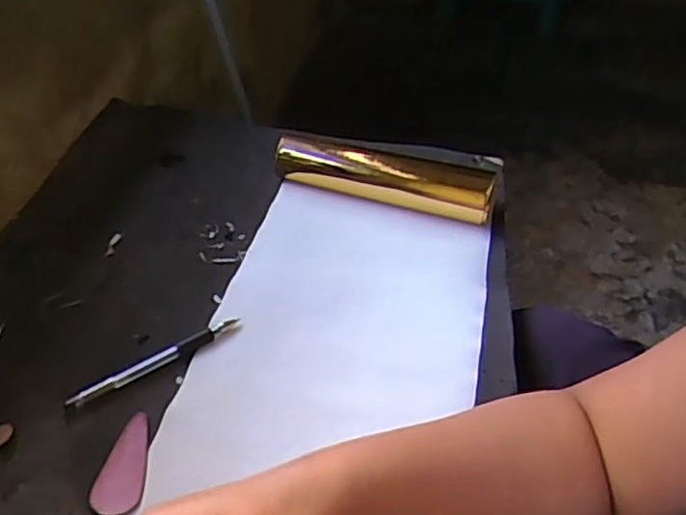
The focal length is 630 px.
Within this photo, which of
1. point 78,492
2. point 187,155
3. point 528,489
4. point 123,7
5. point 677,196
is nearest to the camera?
point 528,489

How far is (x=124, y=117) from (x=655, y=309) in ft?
3.16

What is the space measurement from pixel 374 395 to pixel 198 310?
16.2 centimetres

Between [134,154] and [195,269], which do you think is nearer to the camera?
[195,269]

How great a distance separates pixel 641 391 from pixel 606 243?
3.243 ft

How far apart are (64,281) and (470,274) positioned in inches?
13.33

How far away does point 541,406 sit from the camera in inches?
15.10

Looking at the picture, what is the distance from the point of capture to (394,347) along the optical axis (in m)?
0.49

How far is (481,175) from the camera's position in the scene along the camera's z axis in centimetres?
59.0

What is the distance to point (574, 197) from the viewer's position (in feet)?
4.51

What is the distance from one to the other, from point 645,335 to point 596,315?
8.6 centimetres

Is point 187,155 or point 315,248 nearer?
point 315,248

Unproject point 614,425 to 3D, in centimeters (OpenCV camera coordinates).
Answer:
(15.8, 9.8, 36.8)

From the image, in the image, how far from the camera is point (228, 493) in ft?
0.90

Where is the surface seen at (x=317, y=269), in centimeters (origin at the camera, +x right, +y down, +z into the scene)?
(-2.2, 1.0, 54.0)

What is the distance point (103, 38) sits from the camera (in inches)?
28.28

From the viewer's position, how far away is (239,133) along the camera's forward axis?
678mm

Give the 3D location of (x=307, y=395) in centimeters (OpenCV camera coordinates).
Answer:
(-2.6, 9.9, 45.3)

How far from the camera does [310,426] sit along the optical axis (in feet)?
1.43

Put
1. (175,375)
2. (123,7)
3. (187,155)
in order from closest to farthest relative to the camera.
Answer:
(175,375), (187,155), (123,7)

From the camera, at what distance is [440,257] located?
1.846ft

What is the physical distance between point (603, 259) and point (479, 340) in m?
0.86

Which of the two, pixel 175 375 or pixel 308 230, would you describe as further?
pixel 308 230
